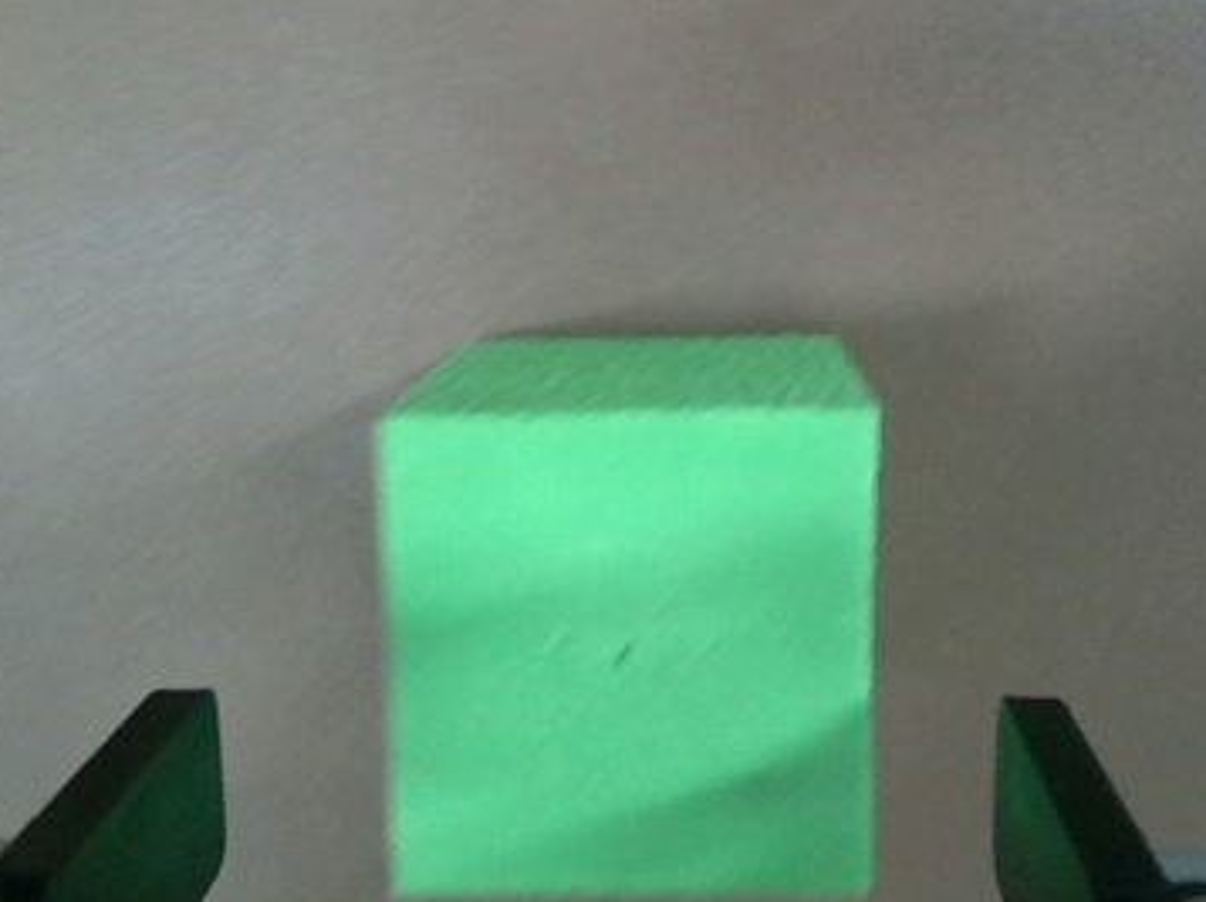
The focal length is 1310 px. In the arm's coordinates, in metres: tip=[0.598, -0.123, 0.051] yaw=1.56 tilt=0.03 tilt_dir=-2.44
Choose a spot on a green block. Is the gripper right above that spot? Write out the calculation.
Green block: pixel (630, 616)
Spot straight below the gripper: (607, 770)
Offset right in the image ≈ 0.004 m
Offset up in the image ≈ 0.020 m
Image right, in the arm's axes = (cos(yaw), sin(yaw)) = (cos(1.56), sin(1.56)) = (0.011, 1.000)
Image up, in the arm's axes = (-sin(yaw), cos(yaw)) = (-1.000, 0.011)
Move = offset right × image right + offset up × image up = 0.004 × (0.011, 1.000) + 0.020 × (-1.000, 0.011) = (-0.020, 0.004) m
New position = tip + move = (0.598, -0.123) + (-0.020, 0.004) = (0.578, -0.119) m
Length of the move = √((-0.020)² + 0.004²) = 0.02040 m
Lined up (within 0.02 m)? 0.02040 ≥ 0.02, so no
